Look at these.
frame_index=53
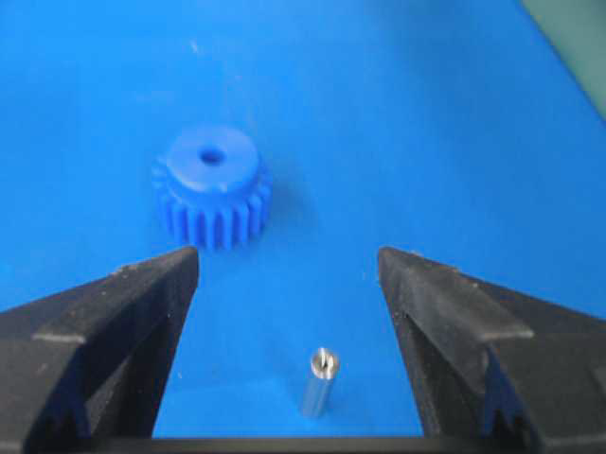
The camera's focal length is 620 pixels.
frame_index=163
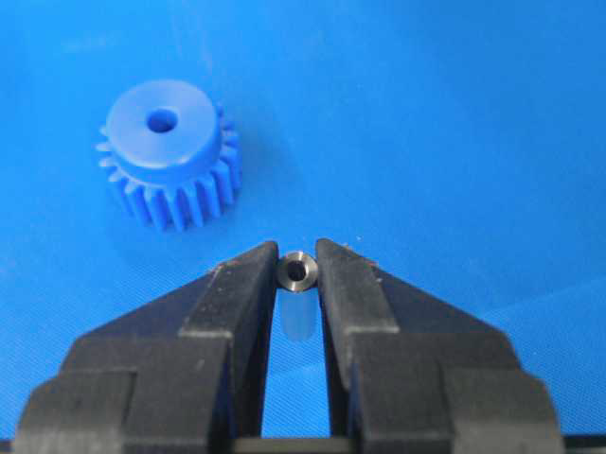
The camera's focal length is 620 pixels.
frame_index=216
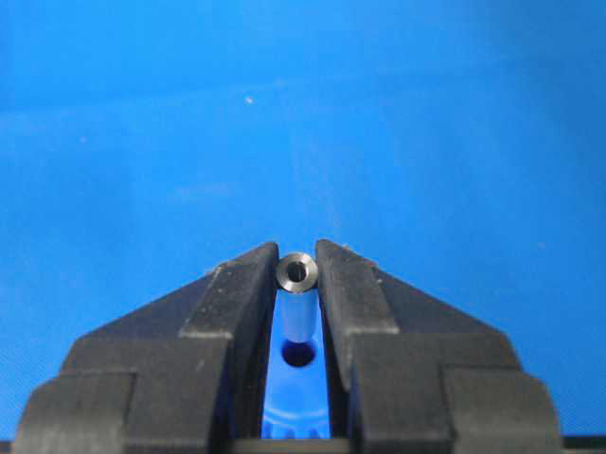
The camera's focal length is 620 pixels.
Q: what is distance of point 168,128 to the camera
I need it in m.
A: 0.300 m.
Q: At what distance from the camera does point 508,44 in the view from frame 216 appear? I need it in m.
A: 0.317 m.
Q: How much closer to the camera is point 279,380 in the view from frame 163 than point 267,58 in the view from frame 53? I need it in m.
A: 0.172 m.
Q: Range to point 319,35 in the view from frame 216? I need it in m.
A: 0.321 m.
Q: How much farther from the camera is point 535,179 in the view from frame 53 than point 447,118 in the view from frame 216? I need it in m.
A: 0.086 m.
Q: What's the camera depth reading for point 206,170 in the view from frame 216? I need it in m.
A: 0.290 m.
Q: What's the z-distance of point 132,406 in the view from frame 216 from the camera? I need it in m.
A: 0.074 m.
